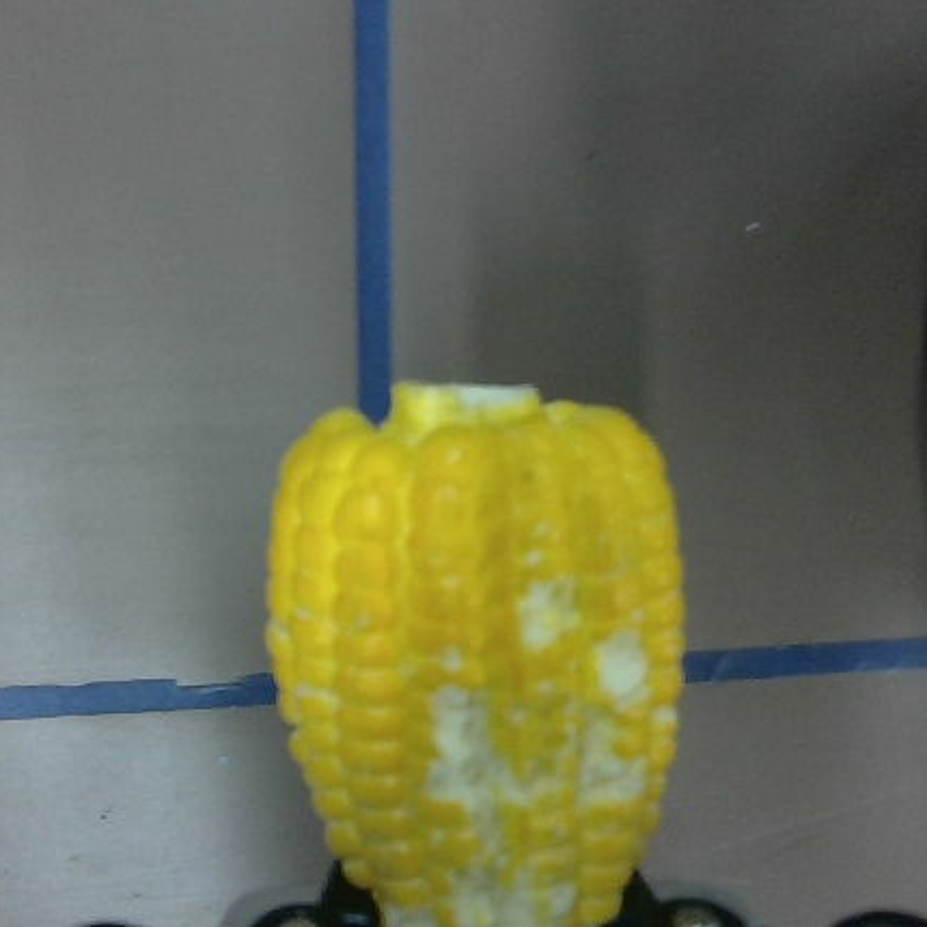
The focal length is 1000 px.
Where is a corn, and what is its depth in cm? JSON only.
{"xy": [477, 611], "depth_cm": 11.3}
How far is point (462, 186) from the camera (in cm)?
30.6
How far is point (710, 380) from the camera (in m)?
0.318
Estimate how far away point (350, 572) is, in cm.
11.8
